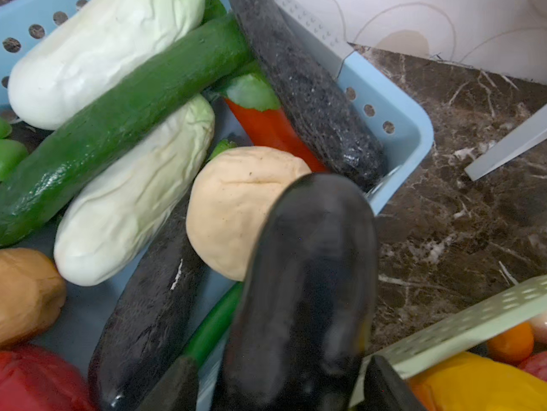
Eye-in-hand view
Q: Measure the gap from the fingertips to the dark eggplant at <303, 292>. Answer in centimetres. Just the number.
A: 3.9
